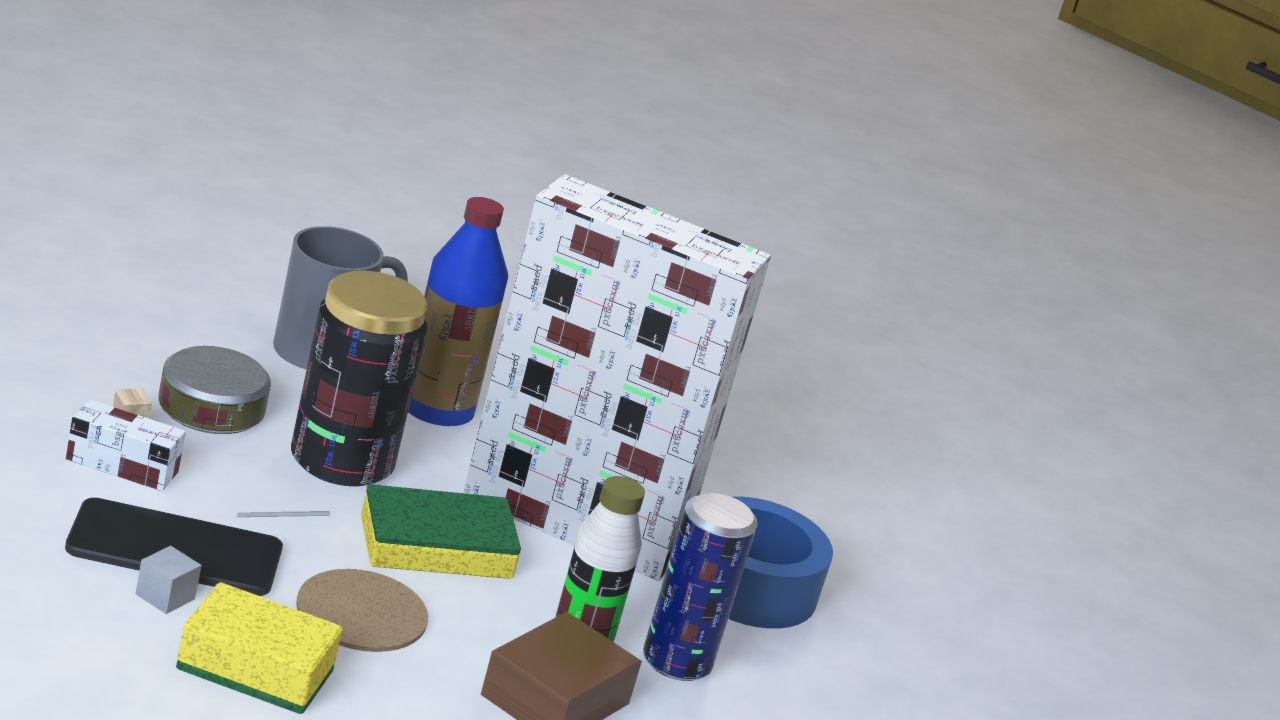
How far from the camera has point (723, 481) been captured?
6.738 feet

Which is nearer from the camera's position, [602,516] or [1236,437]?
[602,516]

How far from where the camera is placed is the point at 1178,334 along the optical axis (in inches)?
100.28

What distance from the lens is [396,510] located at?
1.840 metres

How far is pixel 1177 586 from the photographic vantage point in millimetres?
2085

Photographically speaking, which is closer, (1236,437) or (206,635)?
(206,635)

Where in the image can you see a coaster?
(365, 608)

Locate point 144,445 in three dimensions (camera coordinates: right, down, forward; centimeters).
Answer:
(-36.7, 6.3, 182.3)

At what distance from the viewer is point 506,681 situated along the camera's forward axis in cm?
169.4

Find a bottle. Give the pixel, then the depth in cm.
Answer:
(605, 558), 173.1 cm

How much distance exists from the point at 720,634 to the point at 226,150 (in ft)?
2.808

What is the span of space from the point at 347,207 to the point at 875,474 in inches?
22.72

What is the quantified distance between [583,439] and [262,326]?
366 millimetres

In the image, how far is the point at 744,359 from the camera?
7.409ft

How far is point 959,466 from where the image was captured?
2178mm

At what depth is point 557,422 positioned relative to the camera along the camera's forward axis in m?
1.875

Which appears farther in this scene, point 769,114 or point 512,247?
point 769,114

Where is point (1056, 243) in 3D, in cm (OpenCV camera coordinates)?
(45.4, -12.7, 268.2)

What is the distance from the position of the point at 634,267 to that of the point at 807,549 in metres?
0.277
